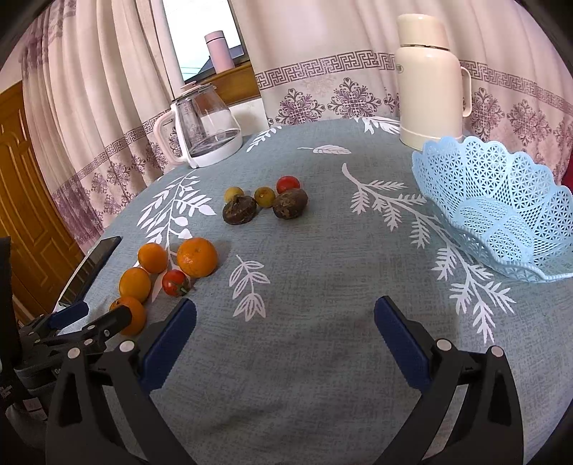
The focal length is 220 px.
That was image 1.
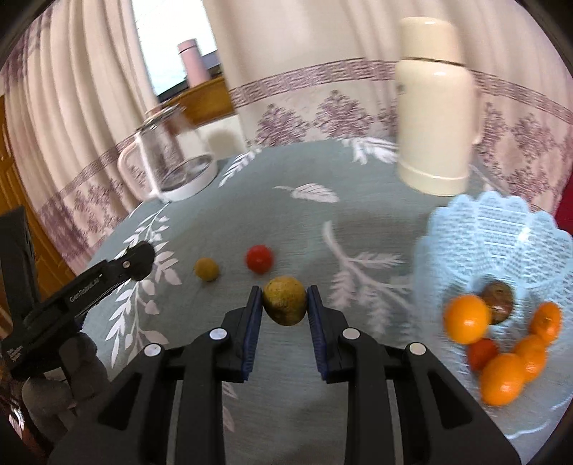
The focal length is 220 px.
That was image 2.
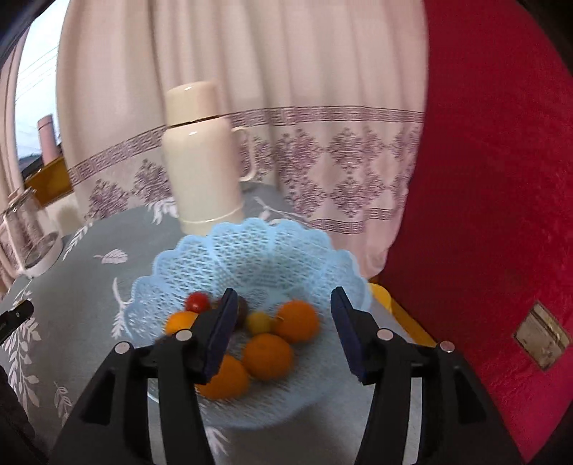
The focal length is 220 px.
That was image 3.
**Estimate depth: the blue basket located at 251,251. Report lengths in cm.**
25.8 cm.

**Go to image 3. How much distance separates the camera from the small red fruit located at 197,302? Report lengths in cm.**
19.8 cm.

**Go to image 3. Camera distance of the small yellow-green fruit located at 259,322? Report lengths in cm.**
17.7 cm.

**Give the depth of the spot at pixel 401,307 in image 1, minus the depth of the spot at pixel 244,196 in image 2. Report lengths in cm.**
-22.3 cm.

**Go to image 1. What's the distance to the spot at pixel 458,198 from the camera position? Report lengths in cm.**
18.8 cm.

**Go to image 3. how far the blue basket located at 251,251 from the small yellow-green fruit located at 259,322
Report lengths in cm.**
10.0 cm.

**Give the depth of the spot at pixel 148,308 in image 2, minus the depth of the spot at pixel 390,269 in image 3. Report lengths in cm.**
-81.4 cm.

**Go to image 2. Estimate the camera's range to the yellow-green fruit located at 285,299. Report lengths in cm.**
11.1 cm.

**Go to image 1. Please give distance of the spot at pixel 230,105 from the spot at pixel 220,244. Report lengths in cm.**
57.9 cm.

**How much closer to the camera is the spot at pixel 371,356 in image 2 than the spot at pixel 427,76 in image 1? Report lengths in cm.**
15.2 cm.

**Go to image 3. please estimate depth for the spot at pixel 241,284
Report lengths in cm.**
24.7 cm.

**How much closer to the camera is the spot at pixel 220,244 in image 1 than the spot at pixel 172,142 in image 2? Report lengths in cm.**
13.9 cm.

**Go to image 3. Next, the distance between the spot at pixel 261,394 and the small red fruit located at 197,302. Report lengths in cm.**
10.8 cm.

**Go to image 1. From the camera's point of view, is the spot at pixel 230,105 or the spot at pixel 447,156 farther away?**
The spot at pixel 230,105.

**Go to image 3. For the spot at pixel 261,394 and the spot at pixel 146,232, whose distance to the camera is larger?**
The spot at pixel 146,232.

